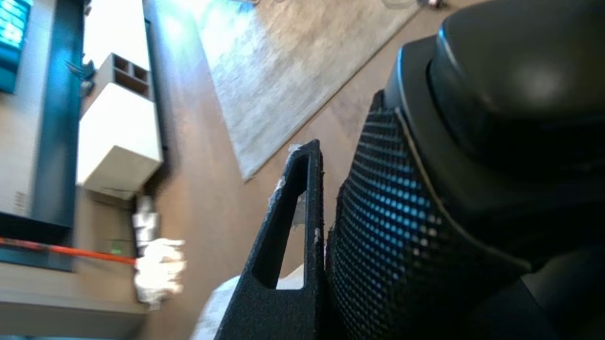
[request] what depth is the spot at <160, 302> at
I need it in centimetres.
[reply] about 233.2 centimetres
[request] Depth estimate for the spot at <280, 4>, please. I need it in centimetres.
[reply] about 249.2 centimetres
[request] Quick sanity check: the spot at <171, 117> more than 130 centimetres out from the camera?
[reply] yes
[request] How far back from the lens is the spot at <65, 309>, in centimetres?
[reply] about 207.0 centimetres
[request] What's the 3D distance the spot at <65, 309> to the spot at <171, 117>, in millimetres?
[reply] about 1396 millimetres
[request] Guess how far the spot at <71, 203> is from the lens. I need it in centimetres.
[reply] about 251.7 centimetres
